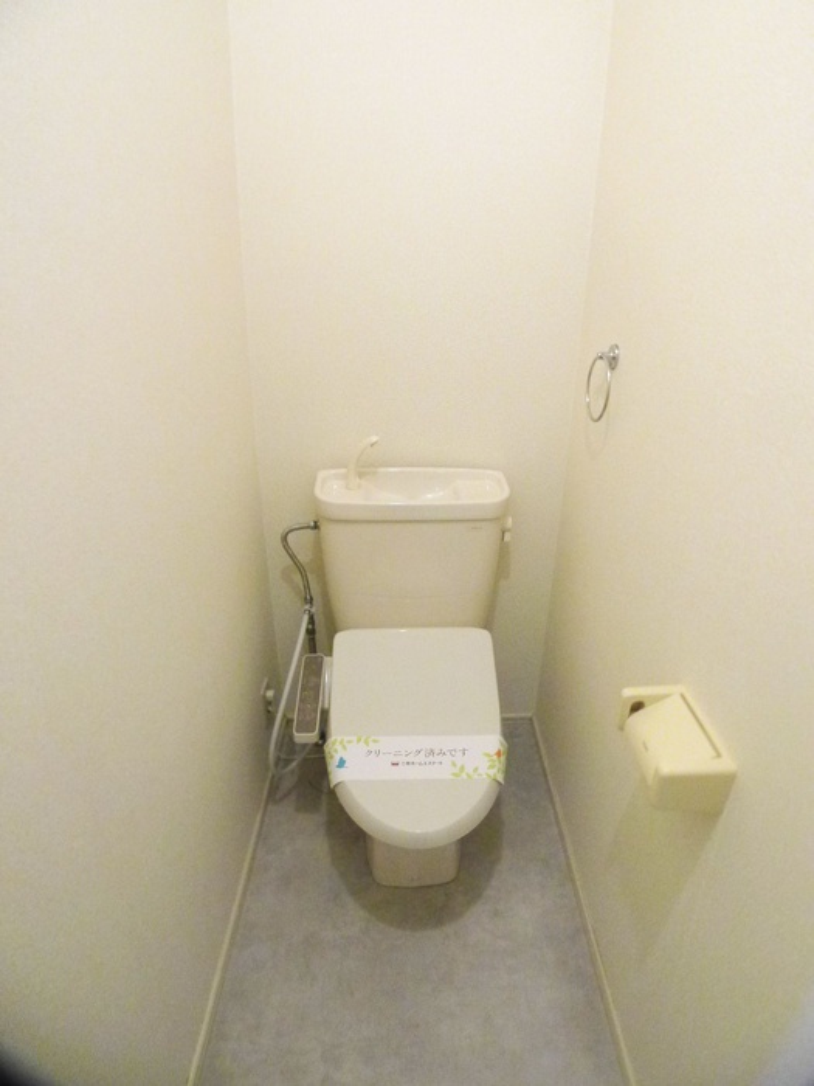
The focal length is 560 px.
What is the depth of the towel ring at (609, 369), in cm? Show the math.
Edges: (611, 344), (592, 423)
True span ≈ 16.4 cm
Span in the image = √((611 - 592)² + (423 - 344)²) = 81 px
Depth = focal length × true span / span in the image = 560 × 16.4 / 81 = 113.4 cm
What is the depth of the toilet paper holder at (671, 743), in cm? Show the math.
Edges: (654, 687), (711, 816)
True span ≈ 19.4 cm
Span in the image = √((711 - 654)² + (816 - 687)²) = 141 px
Depth = focal length × true span / span in the image = 560 × 19.4 / 141 = 77.0 cm
